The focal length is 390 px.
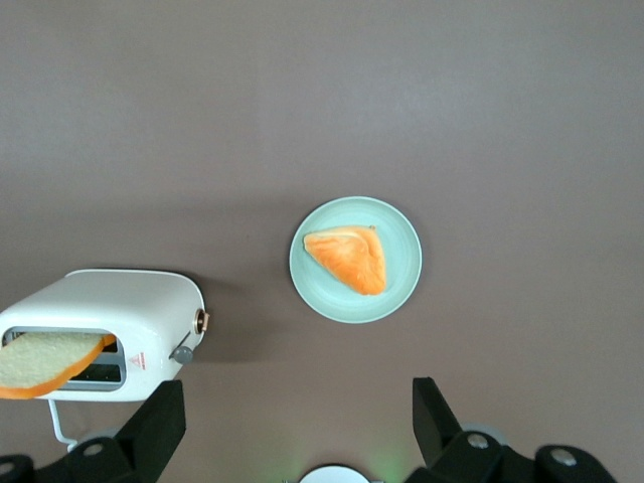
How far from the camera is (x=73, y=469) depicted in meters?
0.087

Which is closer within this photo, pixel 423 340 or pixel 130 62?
pixel 130 62

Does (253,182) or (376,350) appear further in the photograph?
(376,350)

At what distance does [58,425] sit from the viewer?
1.909ft

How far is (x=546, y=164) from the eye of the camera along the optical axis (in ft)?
1.876

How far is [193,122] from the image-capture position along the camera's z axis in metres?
0.563

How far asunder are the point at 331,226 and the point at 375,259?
0.269ft

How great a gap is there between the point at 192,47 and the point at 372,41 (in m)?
0.251

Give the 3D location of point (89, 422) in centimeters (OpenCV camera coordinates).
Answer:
(-42.4, 32.2, 68.7)

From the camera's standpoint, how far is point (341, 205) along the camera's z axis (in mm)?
581

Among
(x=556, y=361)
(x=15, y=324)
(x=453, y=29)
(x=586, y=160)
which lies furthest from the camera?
(x=556, y=361)

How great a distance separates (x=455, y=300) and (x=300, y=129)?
0.362m

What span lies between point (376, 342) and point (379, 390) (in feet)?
0.305

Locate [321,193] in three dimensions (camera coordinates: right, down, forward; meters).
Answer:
(-0.007, -0.074, 0.585)

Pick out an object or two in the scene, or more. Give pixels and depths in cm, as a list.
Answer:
- small grey toaster button [184,354]: 49.4 cm

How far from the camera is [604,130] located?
0.559 meters

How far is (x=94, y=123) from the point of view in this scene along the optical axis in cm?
56.5

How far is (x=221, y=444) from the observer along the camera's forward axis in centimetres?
69.9
